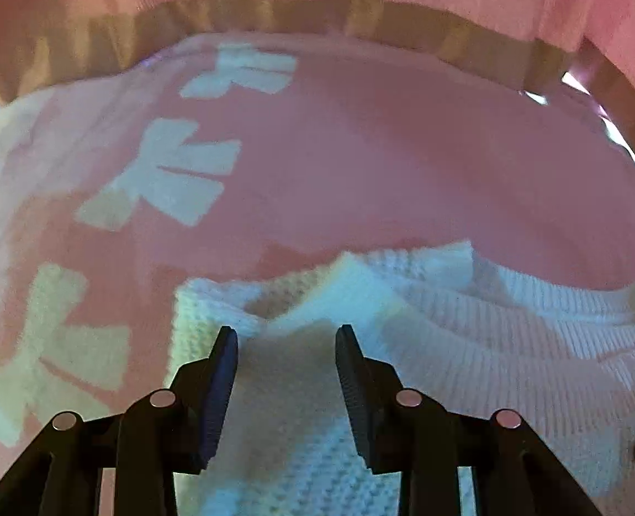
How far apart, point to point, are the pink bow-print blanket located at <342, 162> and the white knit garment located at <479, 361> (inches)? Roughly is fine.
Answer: 6 inches
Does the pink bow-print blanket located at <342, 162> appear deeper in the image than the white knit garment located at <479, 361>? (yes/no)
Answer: Yes
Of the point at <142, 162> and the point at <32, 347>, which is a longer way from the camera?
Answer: The point at <142, 162>
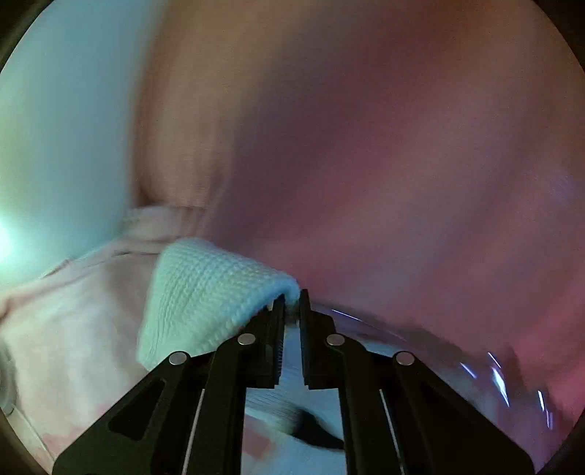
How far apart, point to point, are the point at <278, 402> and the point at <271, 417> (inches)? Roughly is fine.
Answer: 1 inch
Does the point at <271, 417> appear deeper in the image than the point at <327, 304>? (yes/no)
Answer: No
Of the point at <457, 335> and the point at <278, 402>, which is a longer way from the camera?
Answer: The point at <457, 335>
